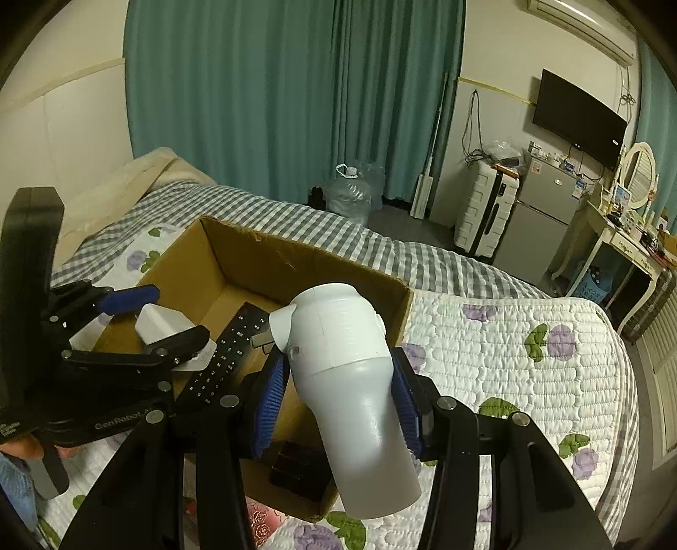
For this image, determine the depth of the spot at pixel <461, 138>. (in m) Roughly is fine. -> Around 1.49 meters.
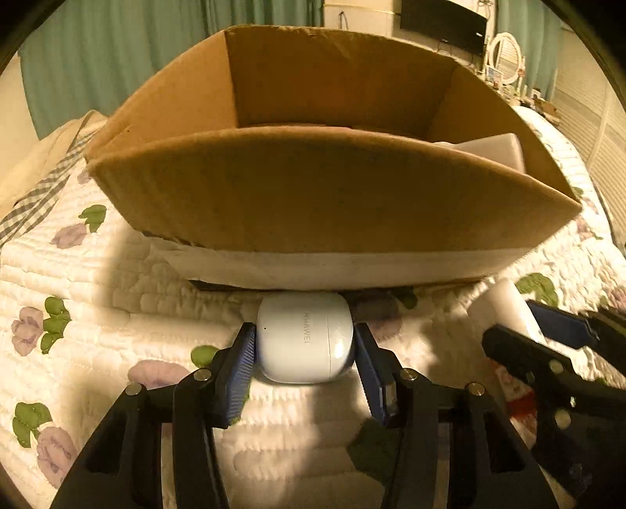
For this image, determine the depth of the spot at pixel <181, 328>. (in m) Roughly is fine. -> Around 0.12 meters.
